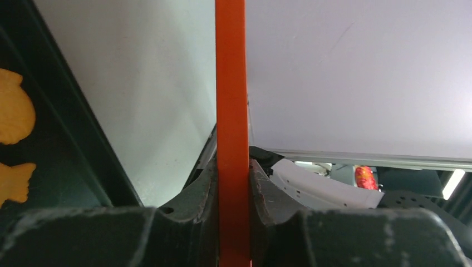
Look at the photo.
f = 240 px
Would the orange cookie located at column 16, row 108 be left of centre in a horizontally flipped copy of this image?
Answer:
no
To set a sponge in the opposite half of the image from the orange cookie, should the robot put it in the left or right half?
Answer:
right
